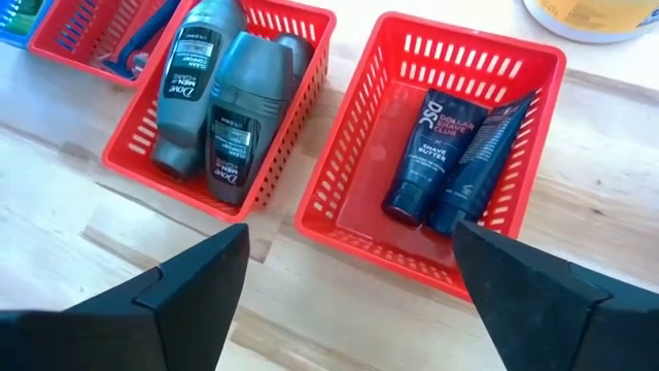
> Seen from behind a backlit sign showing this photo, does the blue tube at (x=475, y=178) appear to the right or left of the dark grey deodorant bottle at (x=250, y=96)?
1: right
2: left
2
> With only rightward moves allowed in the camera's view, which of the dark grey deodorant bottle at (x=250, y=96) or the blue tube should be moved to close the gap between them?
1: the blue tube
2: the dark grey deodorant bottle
2
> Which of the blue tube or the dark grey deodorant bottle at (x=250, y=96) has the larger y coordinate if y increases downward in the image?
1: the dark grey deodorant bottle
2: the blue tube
2
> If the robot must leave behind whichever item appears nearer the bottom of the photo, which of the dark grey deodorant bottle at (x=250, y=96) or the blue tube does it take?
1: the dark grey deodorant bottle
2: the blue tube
1
